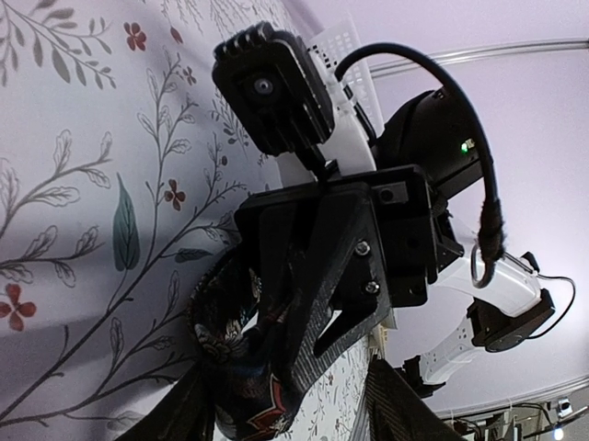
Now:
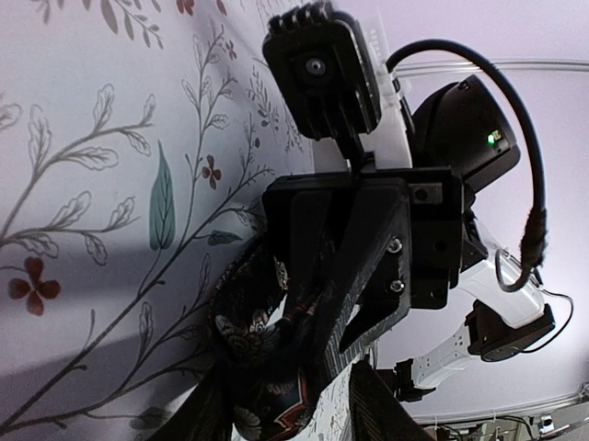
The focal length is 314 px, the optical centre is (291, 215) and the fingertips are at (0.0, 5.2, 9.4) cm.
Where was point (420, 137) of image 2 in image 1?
[393, 144]
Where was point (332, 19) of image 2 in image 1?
[271, 39]
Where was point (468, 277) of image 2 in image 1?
[451, 274]
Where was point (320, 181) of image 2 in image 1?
[288, 194]
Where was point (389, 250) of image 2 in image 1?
[358, 253]
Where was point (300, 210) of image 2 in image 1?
[268, 225]
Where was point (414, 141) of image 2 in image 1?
[388, 147]
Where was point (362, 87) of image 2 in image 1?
[309, 100]
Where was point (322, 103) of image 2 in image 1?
[275, 119]
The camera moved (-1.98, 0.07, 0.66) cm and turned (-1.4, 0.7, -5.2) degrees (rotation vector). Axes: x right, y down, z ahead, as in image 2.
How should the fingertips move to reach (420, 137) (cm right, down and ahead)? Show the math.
Same point in image 1: (393, 144)
Lens distortion: too large to triangulate
Depth ~ 18.9 cm
Right of the camera ~ 8.4 cm
Down from the camera ~ -5.1 cm
Offset = (right, down, depth) - fingertips = (8.4, -5.1, 18.9) - (0.0, 5.2, 9.4) = (8.4, -10.3, 9.5) cm
Between the fingers? no
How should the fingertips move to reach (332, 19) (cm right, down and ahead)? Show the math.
Same point in image 1: (271, 39)
Lens distortion: too large to triangulate
Depth ~ 9.0 cm
Right of the camera ~ 1.4 cm
Down from the camera ~ -6.5 cm
Offset = (right, down, depth) - fingertips = (1.4, -6.5, 9.0) - (0.0, 5.2, 9.4) = (1.4, -11.7, -0.4) cm
Between the fingers? no
